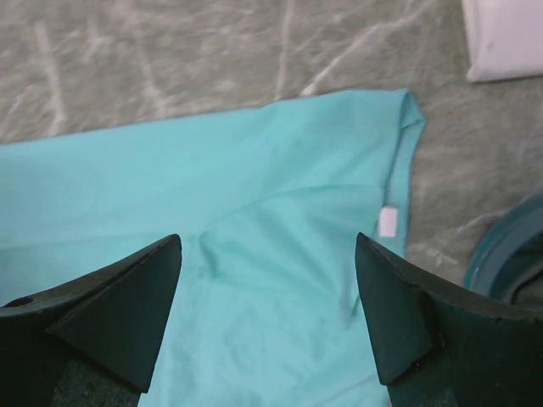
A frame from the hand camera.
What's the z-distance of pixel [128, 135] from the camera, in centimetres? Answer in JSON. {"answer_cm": 33.7}
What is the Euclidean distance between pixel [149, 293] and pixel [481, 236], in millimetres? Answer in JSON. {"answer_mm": 275}
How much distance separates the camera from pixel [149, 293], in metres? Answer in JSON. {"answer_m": 0.113}
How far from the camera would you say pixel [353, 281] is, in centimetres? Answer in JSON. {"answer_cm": 31.1}
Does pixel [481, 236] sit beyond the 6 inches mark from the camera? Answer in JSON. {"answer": true}
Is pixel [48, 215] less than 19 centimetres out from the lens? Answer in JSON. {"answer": false}
